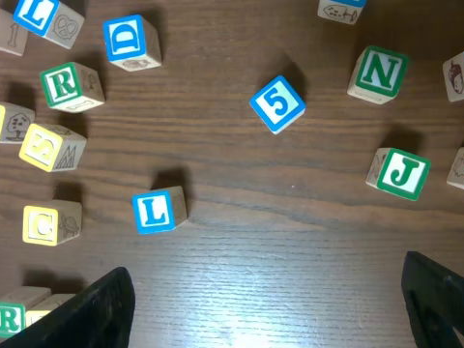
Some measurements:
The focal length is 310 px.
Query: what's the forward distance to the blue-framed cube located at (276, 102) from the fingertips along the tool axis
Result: Approx. 0.150 meters.
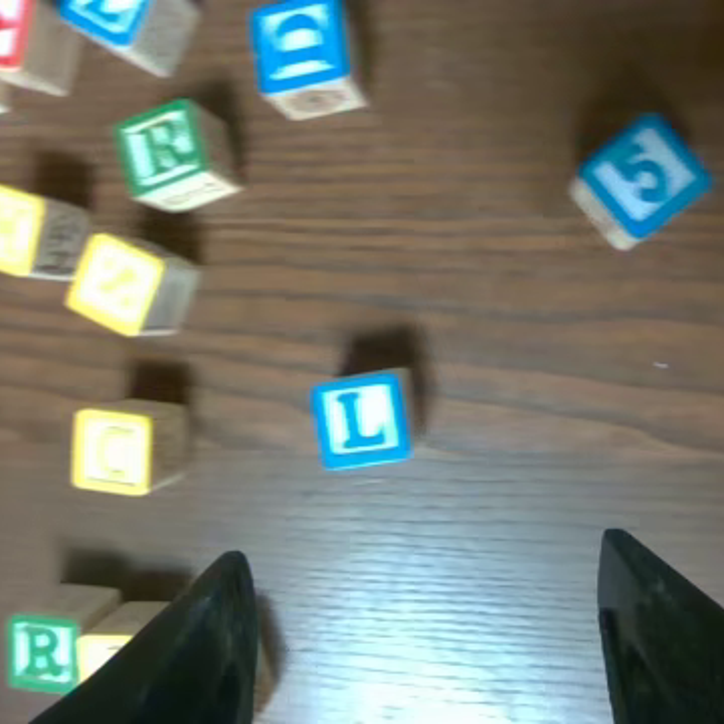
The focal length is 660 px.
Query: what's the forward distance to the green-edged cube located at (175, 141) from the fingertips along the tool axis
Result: Approx. 0.170 meters.
